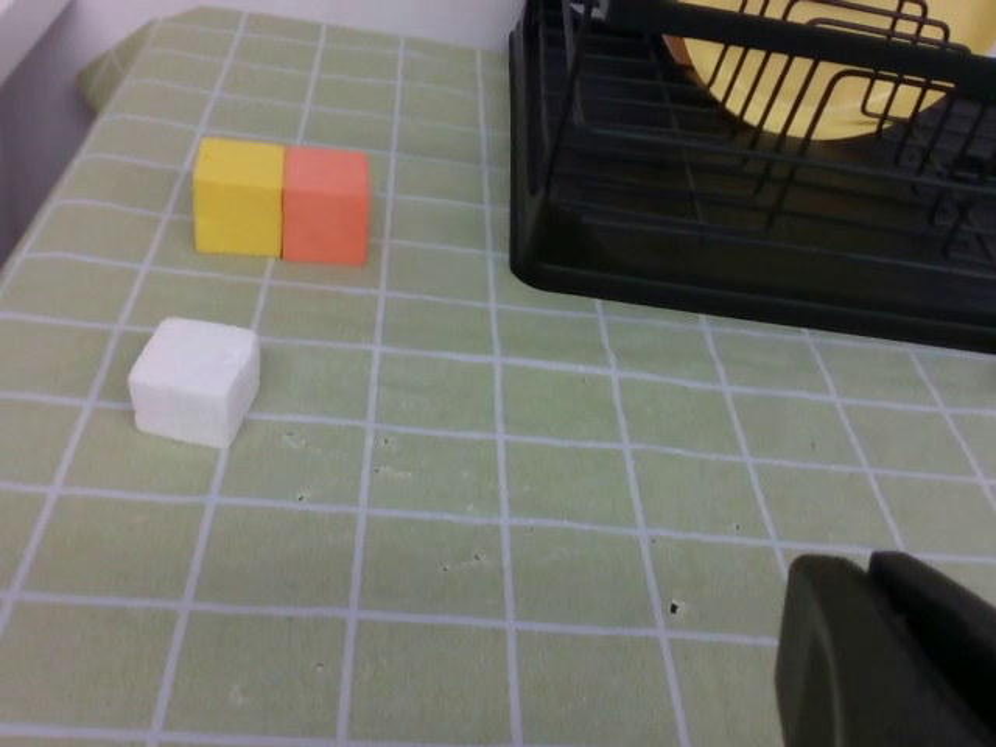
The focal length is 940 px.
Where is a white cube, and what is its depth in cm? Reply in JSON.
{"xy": [193, 382], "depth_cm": 31.8}
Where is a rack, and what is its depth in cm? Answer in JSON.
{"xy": [699, 279], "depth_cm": 42.5}
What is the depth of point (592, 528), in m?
0.328
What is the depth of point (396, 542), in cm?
31.1
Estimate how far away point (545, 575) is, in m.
0.310
